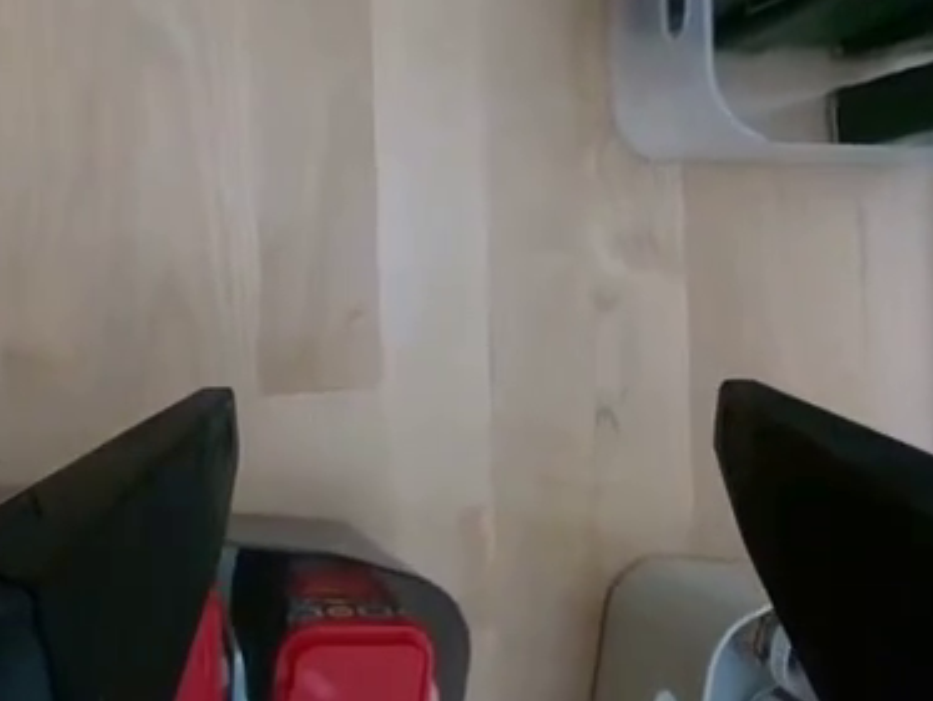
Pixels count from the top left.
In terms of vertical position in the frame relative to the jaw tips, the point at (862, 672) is further down.
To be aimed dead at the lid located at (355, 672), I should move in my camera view down.
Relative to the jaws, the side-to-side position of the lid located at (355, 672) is 23 mm to the left.
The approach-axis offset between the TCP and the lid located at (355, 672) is 84 mm.
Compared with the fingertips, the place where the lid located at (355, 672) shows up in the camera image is lower.
